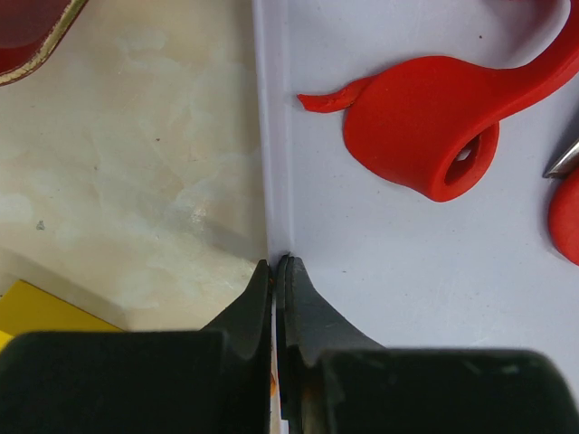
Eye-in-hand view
Query: To center the gripper on the yellow block, go left or right?
Result: left
